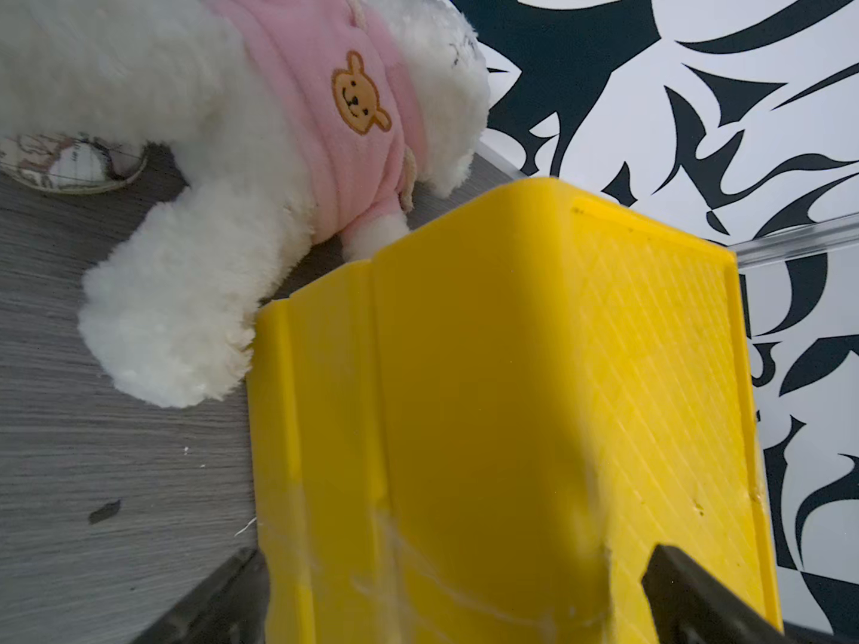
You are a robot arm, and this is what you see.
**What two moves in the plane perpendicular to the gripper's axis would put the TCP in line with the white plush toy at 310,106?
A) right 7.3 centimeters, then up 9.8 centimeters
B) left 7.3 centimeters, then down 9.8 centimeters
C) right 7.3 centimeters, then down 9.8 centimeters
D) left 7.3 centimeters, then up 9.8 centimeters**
D

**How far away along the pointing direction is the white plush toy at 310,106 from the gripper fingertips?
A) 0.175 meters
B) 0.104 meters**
A

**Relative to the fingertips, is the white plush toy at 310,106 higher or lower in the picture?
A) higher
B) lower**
A

